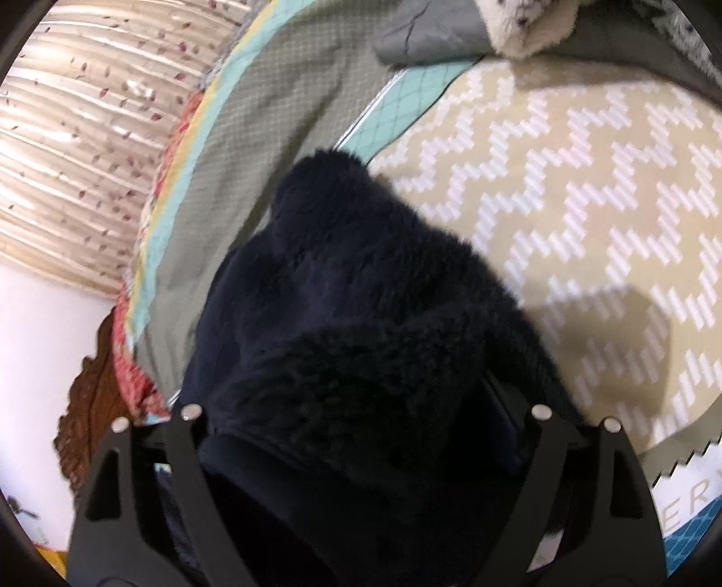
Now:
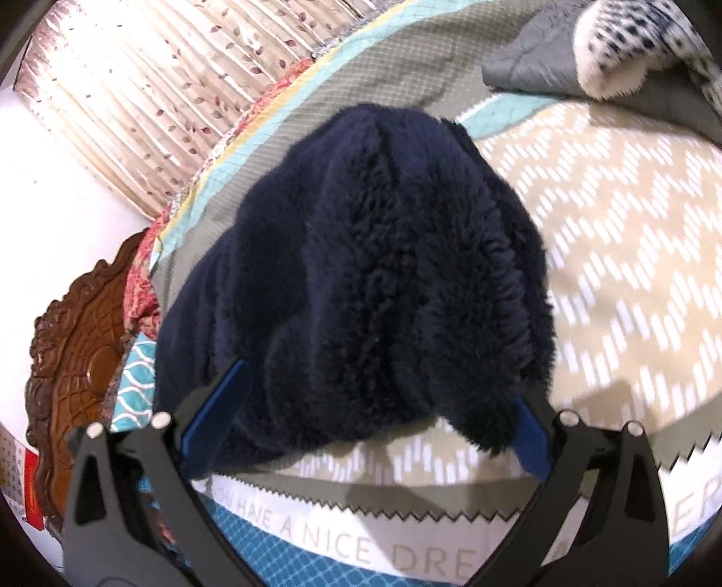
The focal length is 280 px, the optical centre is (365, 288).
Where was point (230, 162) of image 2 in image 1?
[160, 226]
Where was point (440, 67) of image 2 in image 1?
[330, 58]
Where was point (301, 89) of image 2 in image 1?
[198, 131]
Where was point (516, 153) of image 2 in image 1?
[436, 148]
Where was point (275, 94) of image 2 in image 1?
[178, 140]
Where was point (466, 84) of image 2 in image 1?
[363, 68]
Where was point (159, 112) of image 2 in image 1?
[81, 193]
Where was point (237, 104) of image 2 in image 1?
[150, 156]
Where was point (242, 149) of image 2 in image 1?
[167, 211]
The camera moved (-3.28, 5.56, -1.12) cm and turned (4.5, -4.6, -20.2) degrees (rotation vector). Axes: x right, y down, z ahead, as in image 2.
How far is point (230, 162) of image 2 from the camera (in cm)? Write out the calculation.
Match in image 1: (160, 226)
Lens distortion: too large to triangulate
Depth by eye ≈ 55.5 cm
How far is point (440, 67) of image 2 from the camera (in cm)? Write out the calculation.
Match in image 1: (330, 58)
Lens distortion: too large to triangulate
Depth by eye ≈ 32.5 cm
